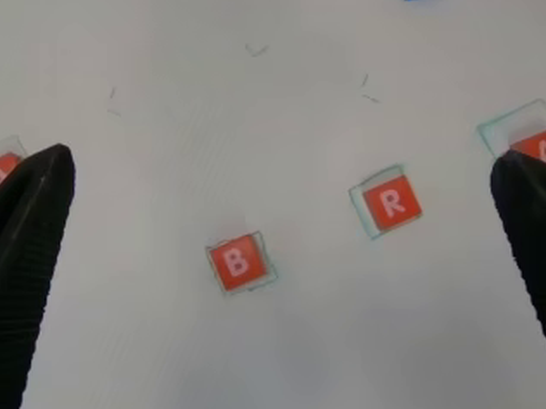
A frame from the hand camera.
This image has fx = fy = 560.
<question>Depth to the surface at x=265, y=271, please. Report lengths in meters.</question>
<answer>It's roughly 0.386 meters from the lens.</answer>
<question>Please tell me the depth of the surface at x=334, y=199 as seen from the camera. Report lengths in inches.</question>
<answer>Looks like 15.8 inches.</answer>
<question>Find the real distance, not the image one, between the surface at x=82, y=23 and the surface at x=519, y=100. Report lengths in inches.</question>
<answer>Approximately 12.9 inches.</answer>
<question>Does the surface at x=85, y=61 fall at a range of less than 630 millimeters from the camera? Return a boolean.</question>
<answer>True</answer>
